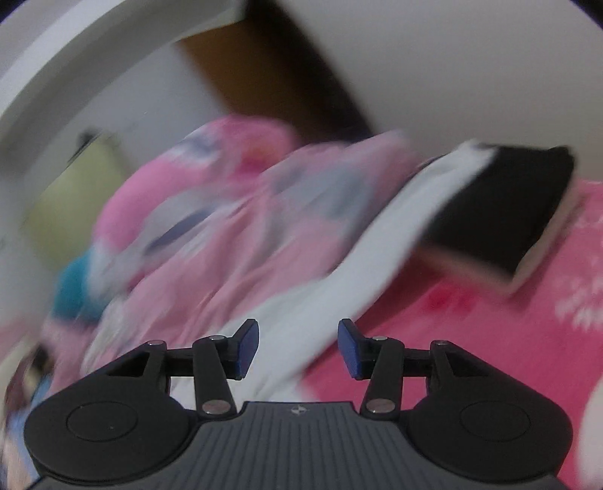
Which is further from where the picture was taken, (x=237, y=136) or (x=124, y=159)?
(x=124, y=159)

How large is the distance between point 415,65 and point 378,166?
95.8 centimetres

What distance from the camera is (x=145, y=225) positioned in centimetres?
70.9

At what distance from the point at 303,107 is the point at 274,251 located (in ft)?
6.64

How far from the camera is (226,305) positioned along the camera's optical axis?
50.4cm

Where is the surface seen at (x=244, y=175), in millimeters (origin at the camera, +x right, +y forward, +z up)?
(-157, 754, 232)

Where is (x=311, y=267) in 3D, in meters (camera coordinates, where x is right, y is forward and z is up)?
(0.018, 0.488, -0.013)

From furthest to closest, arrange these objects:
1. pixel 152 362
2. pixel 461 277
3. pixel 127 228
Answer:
pixel 127 228, pixel 461 277, pixel 152 362

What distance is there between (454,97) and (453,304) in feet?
3.89

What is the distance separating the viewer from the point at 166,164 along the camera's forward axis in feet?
2.38

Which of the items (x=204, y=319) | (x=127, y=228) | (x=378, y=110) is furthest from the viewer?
(x=378, y=110)

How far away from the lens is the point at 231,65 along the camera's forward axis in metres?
1.85

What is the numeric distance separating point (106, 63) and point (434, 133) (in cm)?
276.4

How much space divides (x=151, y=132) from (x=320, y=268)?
231.1 centimetres

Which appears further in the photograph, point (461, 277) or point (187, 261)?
point (187, 261)

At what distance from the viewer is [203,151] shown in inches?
29.36

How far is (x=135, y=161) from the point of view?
2048 mm

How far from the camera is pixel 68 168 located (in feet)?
5.08

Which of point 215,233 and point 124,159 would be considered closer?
point 215,233

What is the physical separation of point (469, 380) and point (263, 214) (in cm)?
52.0

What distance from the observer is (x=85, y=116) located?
176.6 centimetres

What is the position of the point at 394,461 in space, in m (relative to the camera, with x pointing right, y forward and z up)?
(0.017, 0.040, -0.037)

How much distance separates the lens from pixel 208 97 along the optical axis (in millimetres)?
2054
